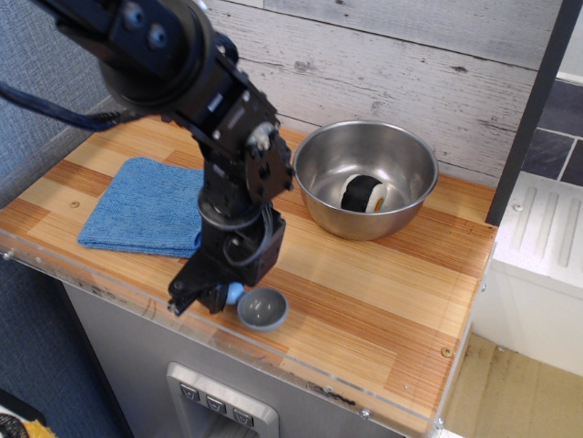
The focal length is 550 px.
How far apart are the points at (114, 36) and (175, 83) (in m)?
0.033
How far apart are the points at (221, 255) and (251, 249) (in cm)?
3.5
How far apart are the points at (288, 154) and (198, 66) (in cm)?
12.7
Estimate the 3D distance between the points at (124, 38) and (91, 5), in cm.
1.4
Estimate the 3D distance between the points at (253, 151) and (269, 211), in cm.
7.1
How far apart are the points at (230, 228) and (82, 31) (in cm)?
17.0
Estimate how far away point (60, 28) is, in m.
0.184
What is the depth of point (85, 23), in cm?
17.7
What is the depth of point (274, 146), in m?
0.289
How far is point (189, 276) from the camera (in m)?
0.353
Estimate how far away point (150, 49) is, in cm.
18.8
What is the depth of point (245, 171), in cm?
28.7
